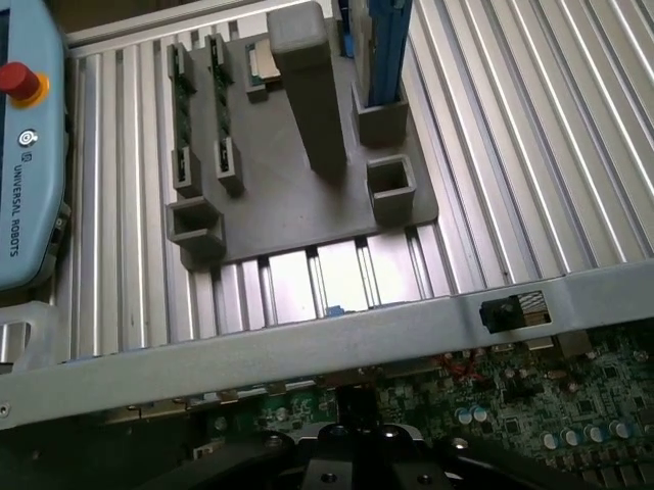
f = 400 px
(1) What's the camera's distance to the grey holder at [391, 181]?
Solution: roughly 298 mm
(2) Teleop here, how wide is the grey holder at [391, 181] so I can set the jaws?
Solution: roughly 31 mm
